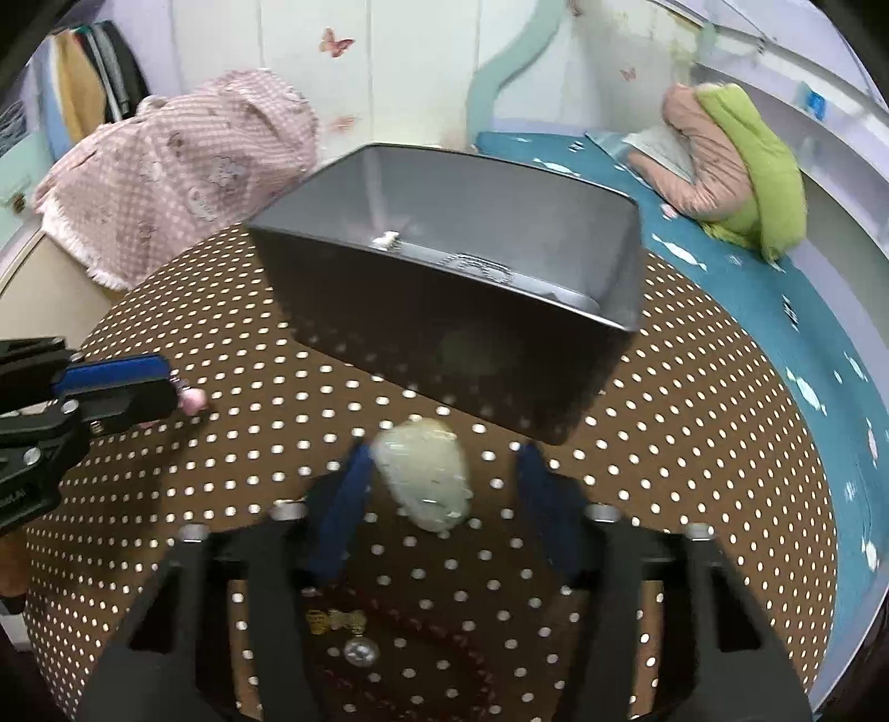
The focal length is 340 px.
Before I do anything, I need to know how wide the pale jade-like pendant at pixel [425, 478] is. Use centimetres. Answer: approx. 3.1 cm
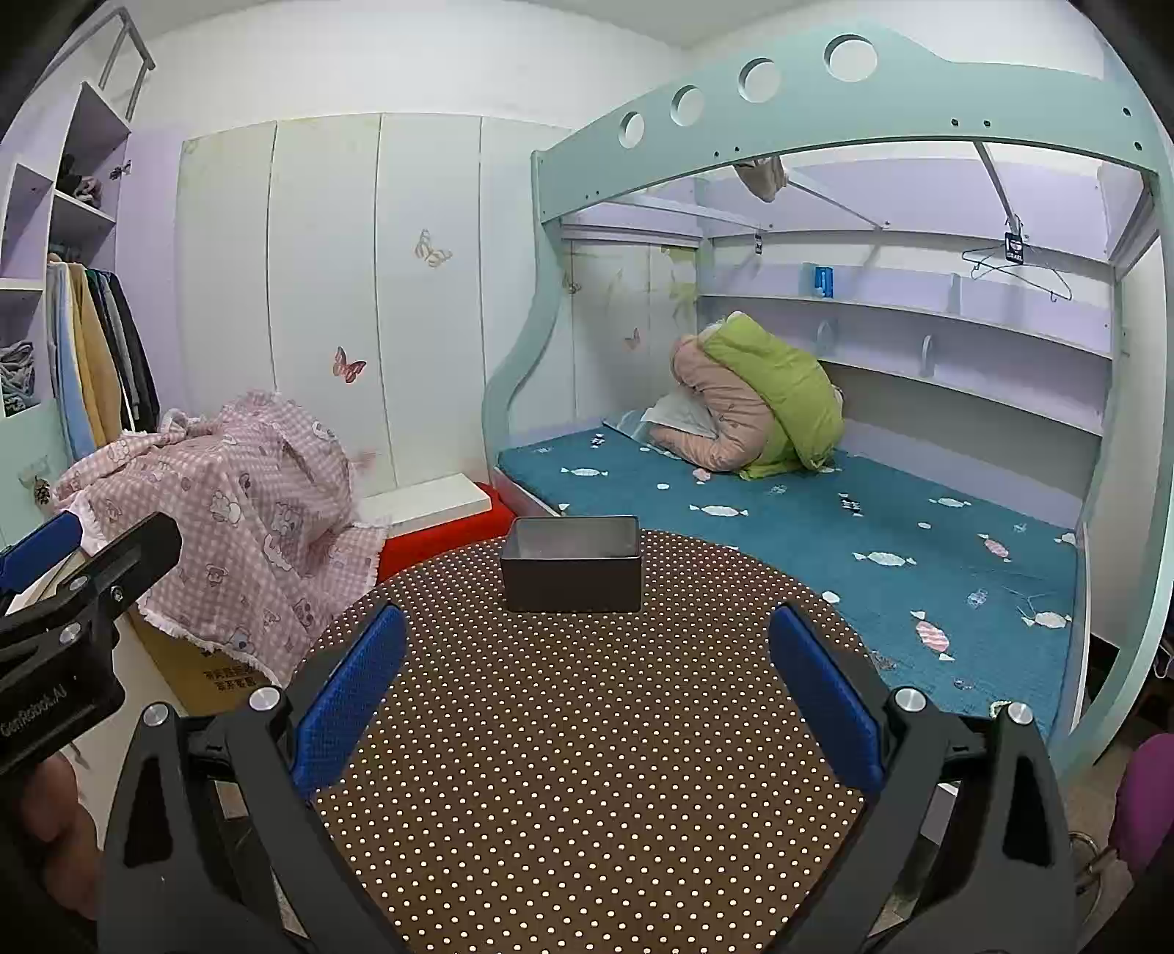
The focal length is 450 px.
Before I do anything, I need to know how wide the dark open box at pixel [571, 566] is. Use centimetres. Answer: approx. 14.1 cm
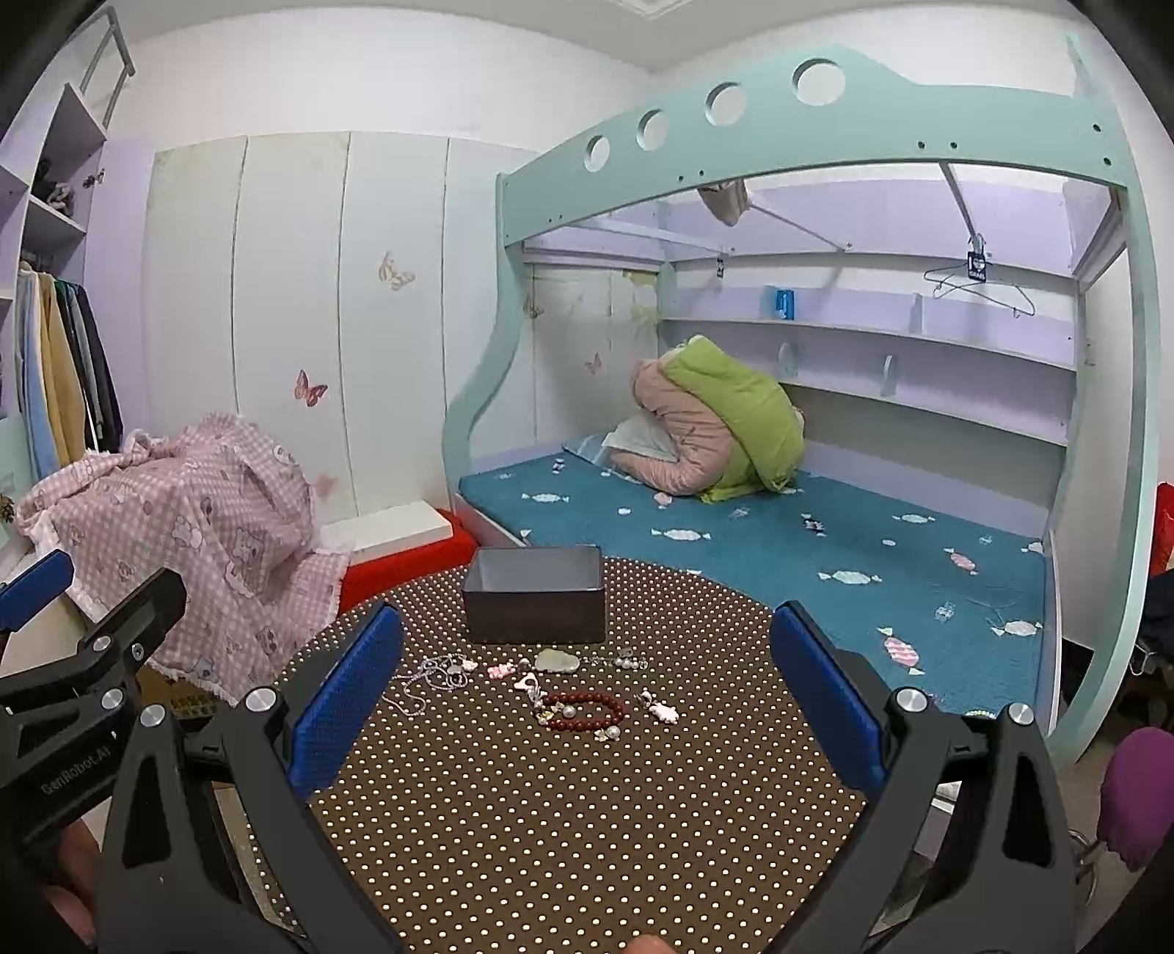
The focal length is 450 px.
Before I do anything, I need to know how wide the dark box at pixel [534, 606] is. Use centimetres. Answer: approx. 14.2 cm
